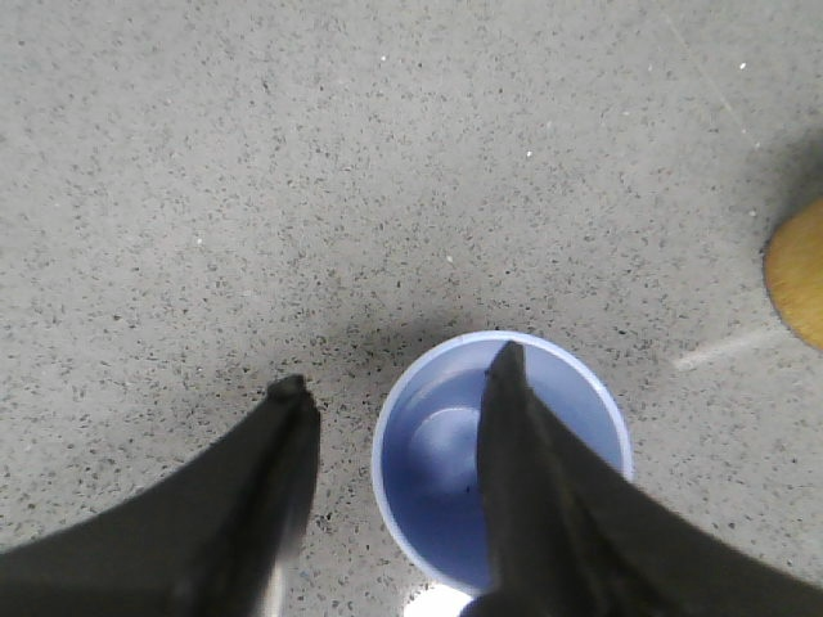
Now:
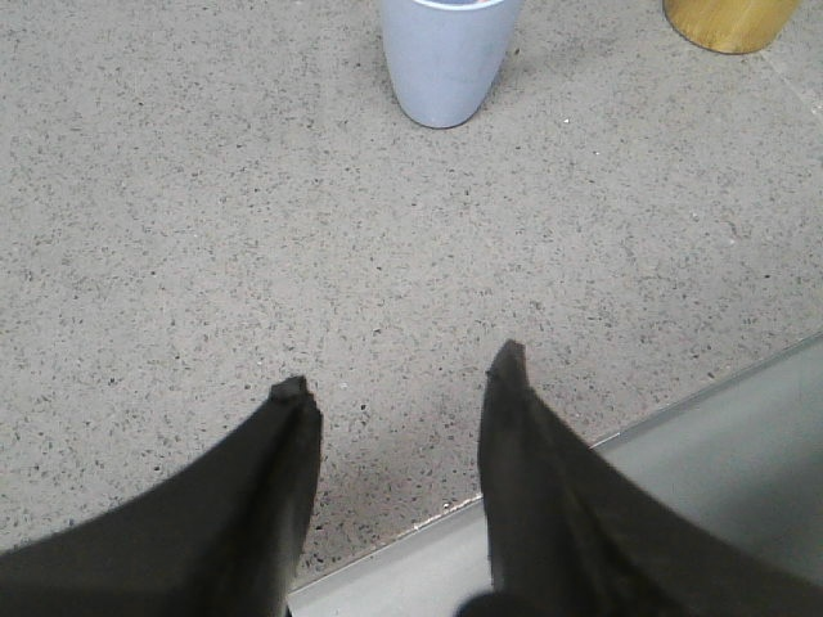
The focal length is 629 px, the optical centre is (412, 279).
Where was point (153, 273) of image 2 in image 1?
out of view
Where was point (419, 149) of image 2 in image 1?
hidden
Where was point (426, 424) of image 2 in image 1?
out of view
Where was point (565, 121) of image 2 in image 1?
hidden
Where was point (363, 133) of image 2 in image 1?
[354, 536]
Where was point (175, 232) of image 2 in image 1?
out of view
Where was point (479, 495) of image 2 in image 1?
out of view
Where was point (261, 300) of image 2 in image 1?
out of view
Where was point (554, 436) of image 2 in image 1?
on the gripper
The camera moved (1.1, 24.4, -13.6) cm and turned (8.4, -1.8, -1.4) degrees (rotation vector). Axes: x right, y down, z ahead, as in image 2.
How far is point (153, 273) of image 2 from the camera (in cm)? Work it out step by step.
Match in image 1: out of view, so can't triangulate
Depth by eye: about 35.1 cm
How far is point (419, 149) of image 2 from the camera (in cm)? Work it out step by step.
Match in image 1: hidden, so can't triangulate
Depth by eye: about 39.1 cm
